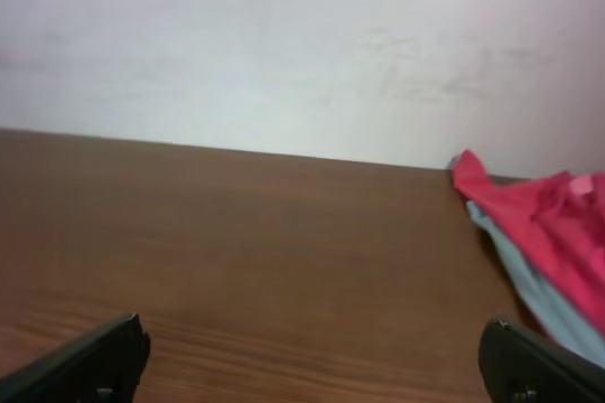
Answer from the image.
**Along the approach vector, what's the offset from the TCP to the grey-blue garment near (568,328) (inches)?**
Approx. 6.6 in

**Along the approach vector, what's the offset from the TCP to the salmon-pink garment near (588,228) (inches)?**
Approx. 10.4 in

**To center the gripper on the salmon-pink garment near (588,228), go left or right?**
Right

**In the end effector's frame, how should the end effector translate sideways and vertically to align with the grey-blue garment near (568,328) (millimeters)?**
219 mm right, 158 mm down

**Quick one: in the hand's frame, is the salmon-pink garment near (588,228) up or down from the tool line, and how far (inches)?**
4.5 in down

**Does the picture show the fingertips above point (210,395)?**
Yes

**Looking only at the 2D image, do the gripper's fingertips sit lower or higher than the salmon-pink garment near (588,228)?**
Lower

